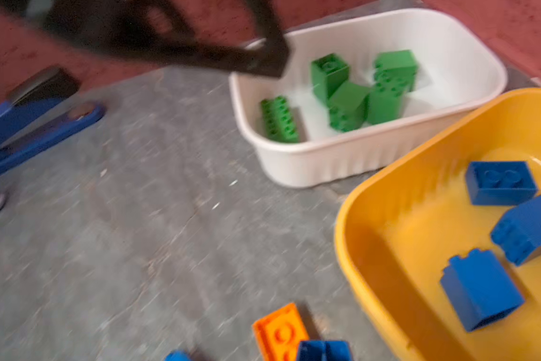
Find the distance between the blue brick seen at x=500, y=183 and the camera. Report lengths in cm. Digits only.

27.8

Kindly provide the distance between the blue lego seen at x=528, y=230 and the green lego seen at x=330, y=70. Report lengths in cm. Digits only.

23.5

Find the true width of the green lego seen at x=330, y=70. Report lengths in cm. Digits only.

3.8

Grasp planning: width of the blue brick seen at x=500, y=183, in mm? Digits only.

38

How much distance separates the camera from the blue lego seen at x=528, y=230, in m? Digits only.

0.232

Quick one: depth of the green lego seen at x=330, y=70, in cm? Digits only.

34.3

